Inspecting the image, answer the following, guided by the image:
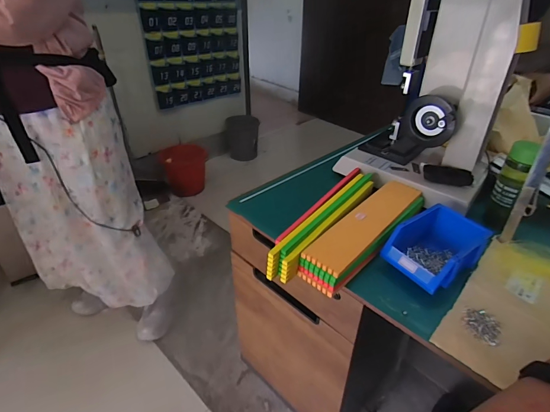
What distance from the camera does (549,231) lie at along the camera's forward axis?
0.720 m

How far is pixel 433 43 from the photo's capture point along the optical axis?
774mm

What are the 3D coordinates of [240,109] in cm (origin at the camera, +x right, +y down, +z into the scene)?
(-25.5, -74.9, 263.2)

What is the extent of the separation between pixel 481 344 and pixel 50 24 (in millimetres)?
1170

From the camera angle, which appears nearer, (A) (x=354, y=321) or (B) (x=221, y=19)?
(A) (x=354, y=321)

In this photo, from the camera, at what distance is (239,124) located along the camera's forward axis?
258.4 centimetres

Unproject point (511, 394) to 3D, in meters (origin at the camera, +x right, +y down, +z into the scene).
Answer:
(0.227, 0.180, 0.310)

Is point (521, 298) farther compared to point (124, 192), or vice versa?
point (124, 192)

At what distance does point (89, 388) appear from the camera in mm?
1319

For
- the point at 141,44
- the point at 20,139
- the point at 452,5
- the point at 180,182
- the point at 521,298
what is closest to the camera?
the point at 521,298

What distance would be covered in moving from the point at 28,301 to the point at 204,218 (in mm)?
875

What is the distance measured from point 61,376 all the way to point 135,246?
562mm

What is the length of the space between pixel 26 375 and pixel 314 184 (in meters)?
1.321

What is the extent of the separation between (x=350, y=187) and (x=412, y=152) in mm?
251

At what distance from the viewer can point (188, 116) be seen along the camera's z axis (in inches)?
93.67

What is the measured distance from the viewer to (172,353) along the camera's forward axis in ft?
4.562

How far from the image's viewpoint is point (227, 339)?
56.01 inches

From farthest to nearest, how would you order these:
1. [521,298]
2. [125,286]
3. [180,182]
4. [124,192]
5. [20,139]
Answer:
[180,182]
[125,286]
[124,192]
[20,139]
[521,298]

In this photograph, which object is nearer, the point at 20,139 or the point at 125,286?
the point at 20,139

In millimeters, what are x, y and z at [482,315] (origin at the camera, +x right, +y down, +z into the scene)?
(355, 187, 552)

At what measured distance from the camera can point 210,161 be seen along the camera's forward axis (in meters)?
2.676

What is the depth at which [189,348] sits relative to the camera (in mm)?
1407

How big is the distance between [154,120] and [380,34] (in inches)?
64.30
